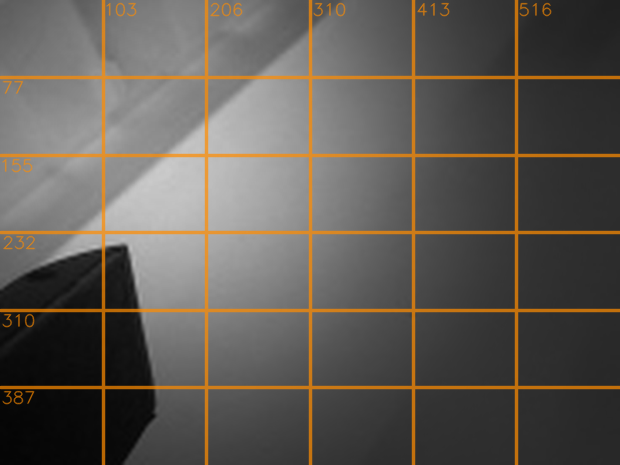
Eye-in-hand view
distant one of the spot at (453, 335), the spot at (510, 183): the spot at (510, 183)
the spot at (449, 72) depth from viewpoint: 22.2cm
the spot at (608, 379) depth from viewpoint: 14.2cm
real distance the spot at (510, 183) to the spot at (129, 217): 10.0cm
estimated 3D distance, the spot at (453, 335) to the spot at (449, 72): 9.6cm
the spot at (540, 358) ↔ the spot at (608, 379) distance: 1.5cm
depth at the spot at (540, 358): 14.9cm
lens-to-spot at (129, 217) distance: 20.2cm
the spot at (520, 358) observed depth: 15.0cm
